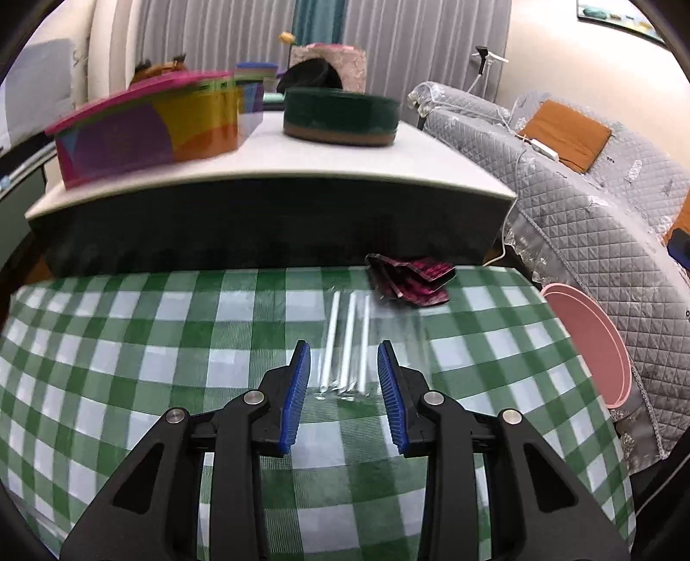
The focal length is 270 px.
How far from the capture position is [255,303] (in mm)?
220

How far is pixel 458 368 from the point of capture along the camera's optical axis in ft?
0.645

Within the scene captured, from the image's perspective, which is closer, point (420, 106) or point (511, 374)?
point (511, 374)

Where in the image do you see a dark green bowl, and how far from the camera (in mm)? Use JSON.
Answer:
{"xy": [340, 115], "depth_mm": 238}

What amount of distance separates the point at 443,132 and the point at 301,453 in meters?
1.491

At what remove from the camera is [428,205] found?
23.3cm

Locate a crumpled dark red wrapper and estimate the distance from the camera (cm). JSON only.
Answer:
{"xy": [410, 281], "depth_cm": 23.4}

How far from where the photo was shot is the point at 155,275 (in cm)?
22.2

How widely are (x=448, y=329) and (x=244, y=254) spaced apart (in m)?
0.201

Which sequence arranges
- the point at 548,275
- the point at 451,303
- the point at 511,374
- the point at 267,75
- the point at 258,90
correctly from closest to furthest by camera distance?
the point at 511,374
the point at 451,303
the point at 258,90
the point at 267,75
the point at 548,275

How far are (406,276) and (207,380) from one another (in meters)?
0.186

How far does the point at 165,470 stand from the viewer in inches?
1.66

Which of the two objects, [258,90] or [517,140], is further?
[517,140]

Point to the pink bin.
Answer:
(591, 340)

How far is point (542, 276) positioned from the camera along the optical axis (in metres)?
0.685

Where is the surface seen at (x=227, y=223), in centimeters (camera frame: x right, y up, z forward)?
(-10.3, 5.0, 21.2)

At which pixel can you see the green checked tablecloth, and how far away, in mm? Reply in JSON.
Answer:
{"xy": [172, 345], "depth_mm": 177}

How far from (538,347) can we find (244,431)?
279 mm

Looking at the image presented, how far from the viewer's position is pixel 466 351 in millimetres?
210

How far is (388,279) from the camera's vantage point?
23.9 centimetres

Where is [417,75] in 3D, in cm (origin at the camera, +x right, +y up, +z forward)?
(56.7, 160.9, 155.6)

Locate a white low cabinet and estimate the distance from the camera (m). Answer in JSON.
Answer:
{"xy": [431, 168], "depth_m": 0.244}

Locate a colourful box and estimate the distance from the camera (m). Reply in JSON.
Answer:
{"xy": [146, 125], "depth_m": 0.159}
